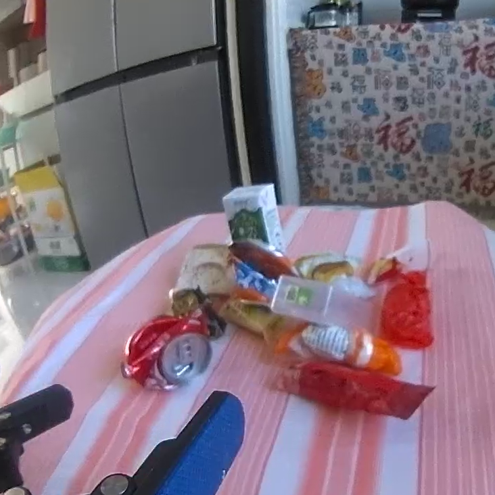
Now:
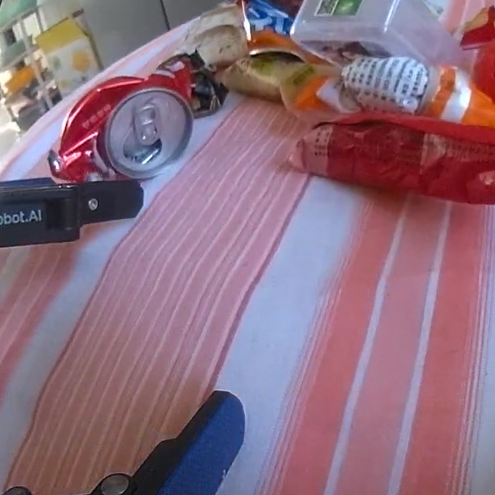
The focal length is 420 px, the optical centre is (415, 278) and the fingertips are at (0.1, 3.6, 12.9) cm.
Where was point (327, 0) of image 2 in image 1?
[291, 291]
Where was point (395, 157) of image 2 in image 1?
[334, 390]
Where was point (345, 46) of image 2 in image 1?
[303, 321]
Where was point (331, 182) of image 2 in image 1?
[301, 398]
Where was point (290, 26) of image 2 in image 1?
[266, 290]
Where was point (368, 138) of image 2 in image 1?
[319, 379]
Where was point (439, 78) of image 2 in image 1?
[355, 340]
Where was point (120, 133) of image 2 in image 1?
[169, 358]
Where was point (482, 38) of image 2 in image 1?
[389, 278]
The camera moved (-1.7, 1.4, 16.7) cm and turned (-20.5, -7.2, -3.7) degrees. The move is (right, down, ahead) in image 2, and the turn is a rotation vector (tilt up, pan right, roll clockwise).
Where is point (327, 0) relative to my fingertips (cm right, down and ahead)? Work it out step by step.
Same point in image 1: (291, 291)
Lens distortion: too large to triangulate
Estimated depth ≈ 15.8 cm
Right of the camera ≈ -4.0 cm
Down from the camera ≈ -12.7 cm
Offset = (right, down, depth) - fingertips = (-4.0, -12.7, 15.8) - (0.1, 3.6, 12.9) = (-4.1, -16.3, 2.9) cm
Would the fingertips close on that exact spot? no
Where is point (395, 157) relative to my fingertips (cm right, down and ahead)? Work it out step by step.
Same point in image 1: (334, 390)
Lens distortion: too large to triangulate
Estimated depth ≈ 15.2 cm
Right of the camera = (x - centre x) × depth / focal length = (395 - 415) × 15.2 / 420 = -0.7 cm
Down from the camera = (y - centre y) × depth / focal length = (157 - 278) × 15.2 / 420 = -4.4 cm
Offset = (right, down, depth) - fingertips = (-0.7, -4.4, 15.2) - (0.1, 3.6, 12.9) = (-0.8, -8.0, 2.3) cm
Would the fingertips close on that exact spot? no
